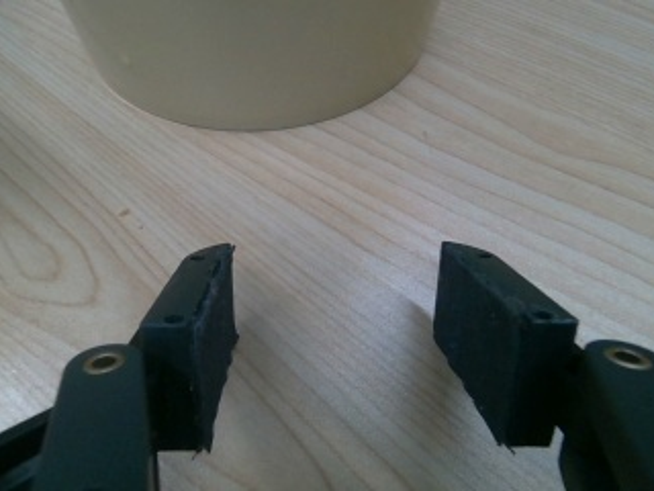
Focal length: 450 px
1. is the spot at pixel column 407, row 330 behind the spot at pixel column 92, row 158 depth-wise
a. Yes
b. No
b
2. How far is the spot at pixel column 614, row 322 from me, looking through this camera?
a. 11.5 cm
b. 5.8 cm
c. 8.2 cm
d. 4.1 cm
a
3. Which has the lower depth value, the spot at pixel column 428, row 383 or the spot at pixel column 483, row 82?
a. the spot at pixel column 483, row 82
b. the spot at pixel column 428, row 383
b
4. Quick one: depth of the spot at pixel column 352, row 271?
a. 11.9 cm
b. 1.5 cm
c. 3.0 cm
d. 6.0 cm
a
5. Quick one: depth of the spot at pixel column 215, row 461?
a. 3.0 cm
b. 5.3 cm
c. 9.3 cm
c
